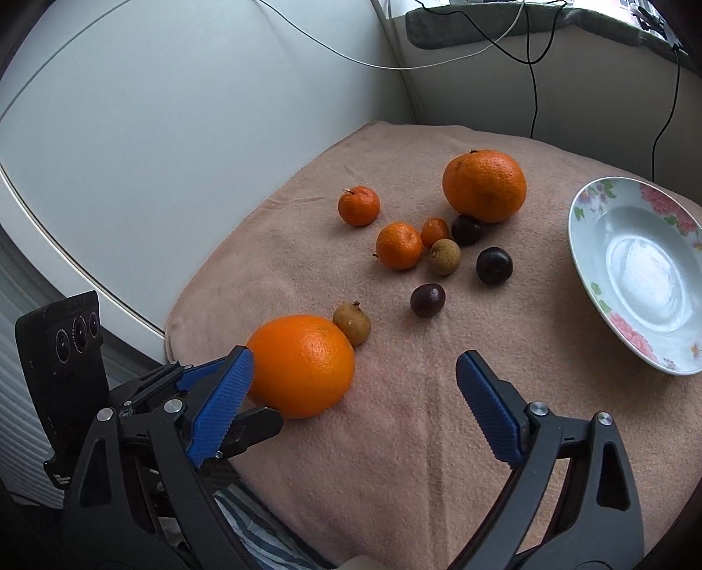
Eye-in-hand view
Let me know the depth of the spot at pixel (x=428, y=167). 28.2 cm
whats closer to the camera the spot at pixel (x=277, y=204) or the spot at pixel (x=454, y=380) The spot at pixel (x=454, y=380)
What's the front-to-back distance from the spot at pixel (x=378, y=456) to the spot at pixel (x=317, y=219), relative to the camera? 16.7 cm
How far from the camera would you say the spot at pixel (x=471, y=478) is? 10.4 cm
